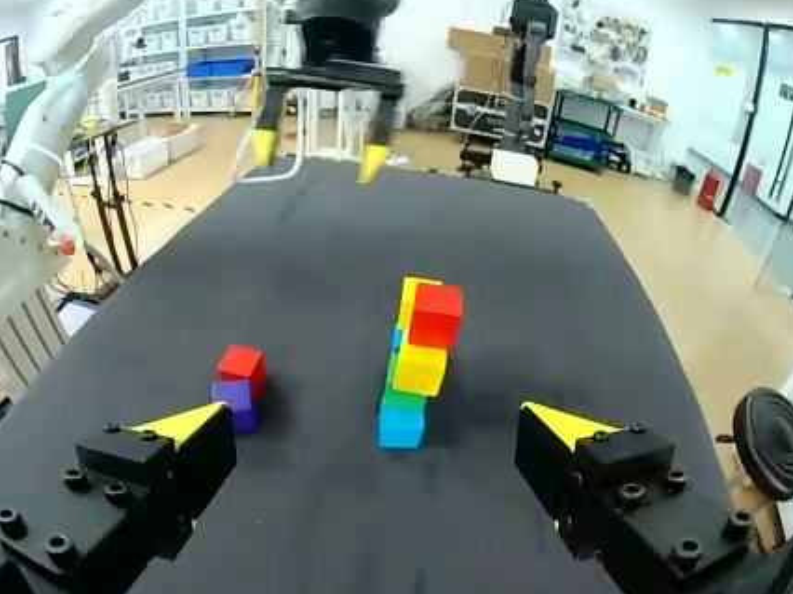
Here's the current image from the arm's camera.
- Is the purple cube seen at <226, 391>'s pixel x-coordinate less than half the image width?
- Yes.
- If the yellow cube seen at <421, 367> tows the purple cube seen at <226, 391> behind it, which way is the pair heading in the image, left or right?
- Right.
